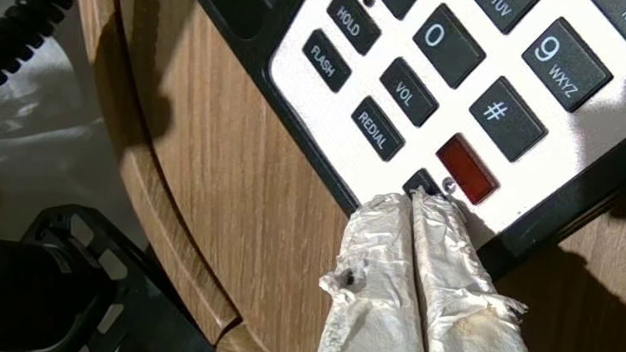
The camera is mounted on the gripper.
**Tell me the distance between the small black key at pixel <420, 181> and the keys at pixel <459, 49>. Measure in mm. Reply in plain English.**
Straight-line distance, the small black key at pixel <420, 181> to the keys at pixel <459, 49>: 33 millimetres.

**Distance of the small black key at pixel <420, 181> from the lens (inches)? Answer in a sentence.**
Along the camera's viewing axis, the small black key at pixel <420, 181> is 5.5 inches out.

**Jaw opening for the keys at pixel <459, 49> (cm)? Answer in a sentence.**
The keys at pixel <459, 49> has a width of 1.1 centimetres.

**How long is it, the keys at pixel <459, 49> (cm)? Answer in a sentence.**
Taking its longest dimension, the keys at pixel <459, 49> measures about 1.7 centimetres.

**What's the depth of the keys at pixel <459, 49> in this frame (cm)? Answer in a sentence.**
The estimated depth of the keys at pixel <459, 49> from the camera is 12.8 centimetres.

